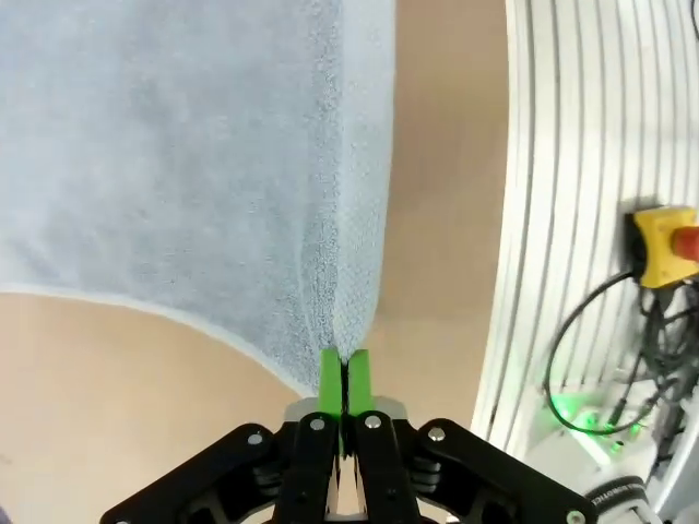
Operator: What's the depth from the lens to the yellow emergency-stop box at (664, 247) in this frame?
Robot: The yellow emergency-stop box at (664, 247) sits about 310mm away.
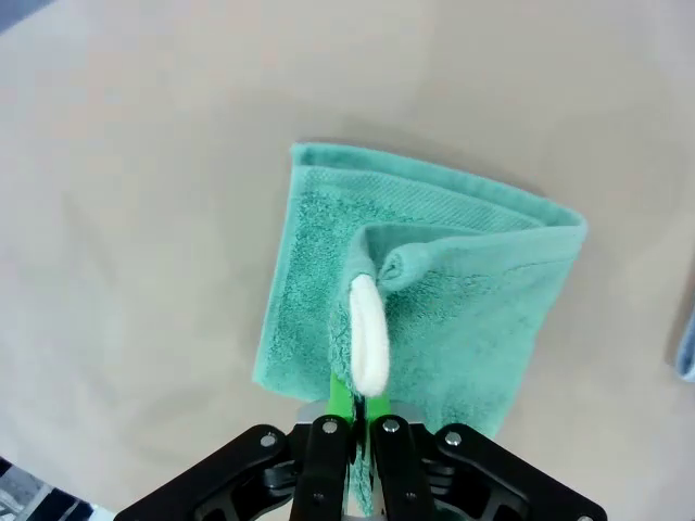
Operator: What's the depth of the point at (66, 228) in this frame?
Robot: The point at (66, 228) sits about 273mm away.
